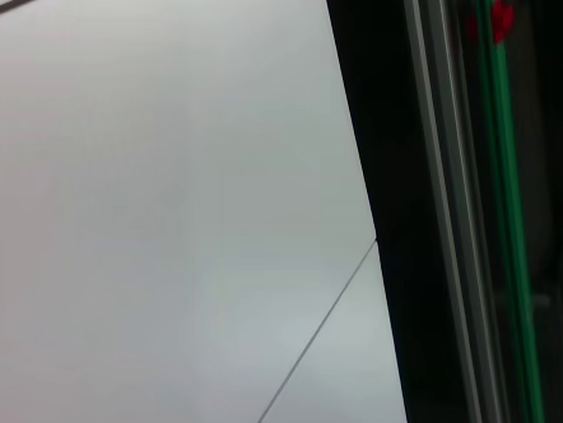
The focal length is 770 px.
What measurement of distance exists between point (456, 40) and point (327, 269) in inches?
58.67

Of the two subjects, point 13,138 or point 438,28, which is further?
point 438,28

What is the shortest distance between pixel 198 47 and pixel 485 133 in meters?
1.79

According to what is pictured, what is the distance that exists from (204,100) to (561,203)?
2263 millimetres

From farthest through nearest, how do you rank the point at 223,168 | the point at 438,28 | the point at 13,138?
the point at 438,28 → the point at 223,168 → the point at 13,138

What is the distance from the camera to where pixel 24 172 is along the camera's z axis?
0.45m

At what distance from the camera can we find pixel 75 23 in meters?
0.48

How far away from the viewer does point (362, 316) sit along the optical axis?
2.931ft

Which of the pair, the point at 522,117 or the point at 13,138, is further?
the point at 522,117

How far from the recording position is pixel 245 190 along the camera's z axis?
2.166 feet

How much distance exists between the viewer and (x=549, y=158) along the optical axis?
258.6 centimetres

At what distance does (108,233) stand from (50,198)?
55mm

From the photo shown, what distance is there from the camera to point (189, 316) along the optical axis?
0.59 metres

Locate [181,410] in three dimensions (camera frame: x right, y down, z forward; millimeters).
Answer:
(-74, 148, 576)

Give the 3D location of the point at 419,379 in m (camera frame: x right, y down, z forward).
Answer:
(0.500, 0.608, 2.778)

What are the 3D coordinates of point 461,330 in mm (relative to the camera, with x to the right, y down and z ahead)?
(605, 401, 2576)

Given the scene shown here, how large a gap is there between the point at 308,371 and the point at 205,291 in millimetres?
209

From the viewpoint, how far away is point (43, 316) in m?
0.46

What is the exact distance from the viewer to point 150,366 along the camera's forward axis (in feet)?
1.79

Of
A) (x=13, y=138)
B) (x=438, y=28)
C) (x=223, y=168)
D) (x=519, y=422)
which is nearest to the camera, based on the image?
(x=13, y=138)

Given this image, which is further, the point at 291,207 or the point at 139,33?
the point at 291,207

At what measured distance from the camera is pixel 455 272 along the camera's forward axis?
8.103 feet

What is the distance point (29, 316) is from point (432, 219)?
6.814 ft
